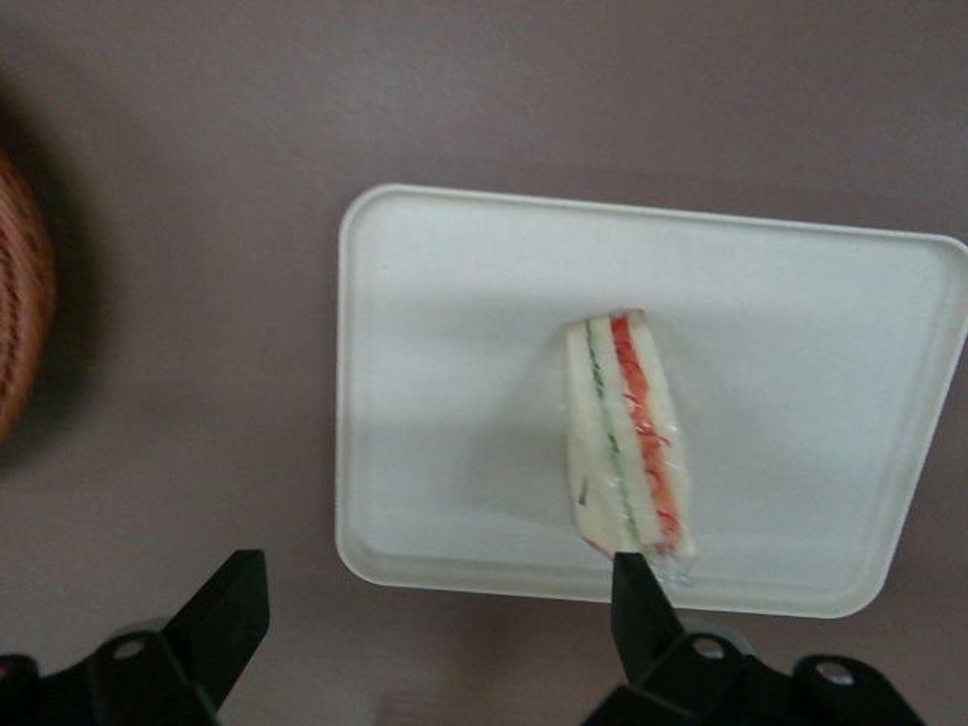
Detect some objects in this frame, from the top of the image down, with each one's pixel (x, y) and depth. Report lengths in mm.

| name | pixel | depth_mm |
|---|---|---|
| brown woven basket | [27, 291] | 300 |
| white rectangular tray | [809, 368] | 366 |
| wrapped sandwich | [629, 481] | 304 |

